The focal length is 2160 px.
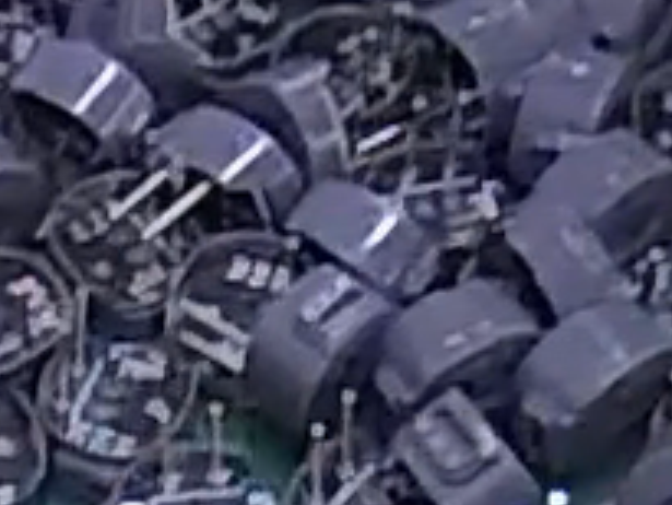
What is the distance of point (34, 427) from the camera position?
1.155 feet

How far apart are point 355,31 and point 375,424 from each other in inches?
3.38

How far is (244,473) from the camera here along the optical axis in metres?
0.35

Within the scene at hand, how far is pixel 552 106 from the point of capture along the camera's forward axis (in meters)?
0.39

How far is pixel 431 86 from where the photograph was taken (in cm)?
39.6

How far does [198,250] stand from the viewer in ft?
1.23

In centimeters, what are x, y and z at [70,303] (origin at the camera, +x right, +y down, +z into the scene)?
(-4.5, 0.9, 36.8)

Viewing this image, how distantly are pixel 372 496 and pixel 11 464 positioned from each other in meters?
0.06

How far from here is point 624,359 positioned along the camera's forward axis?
350 millimetres

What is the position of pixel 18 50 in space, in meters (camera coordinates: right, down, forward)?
(-0.060, -0.038, 0.407)

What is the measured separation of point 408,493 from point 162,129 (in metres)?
0.08

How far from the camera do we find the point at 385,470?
351 millimetres

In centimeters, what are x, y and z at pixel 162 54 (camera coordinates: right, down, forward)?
(-3.2, -3.6, 39.5)

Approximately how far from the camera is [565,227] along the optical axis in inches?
14.38

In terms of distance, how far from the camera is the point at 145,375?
36.4 cm

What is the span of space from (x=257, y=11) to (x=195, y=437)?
10.4cm

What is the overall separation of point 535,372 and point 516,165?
46 millimetres

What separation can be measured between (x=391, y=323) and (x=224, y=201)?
1.54 inches
